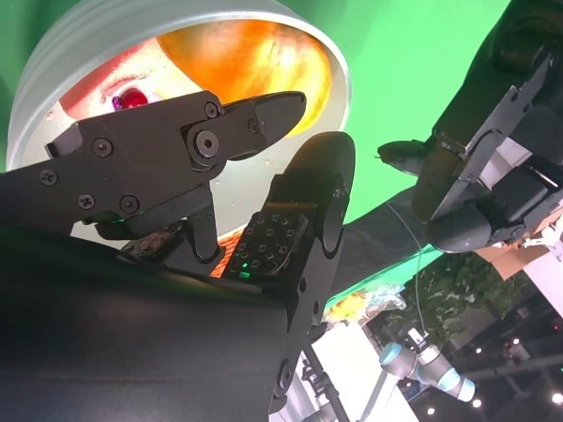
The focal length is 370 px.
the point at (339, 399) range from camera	826 mm
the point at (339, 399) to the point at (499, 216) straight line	754 mm
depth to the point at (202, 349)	80 mm
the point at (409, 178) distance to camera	739 mm
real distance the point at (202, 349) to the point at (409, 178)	722 mm
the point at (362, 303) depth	1036 mm
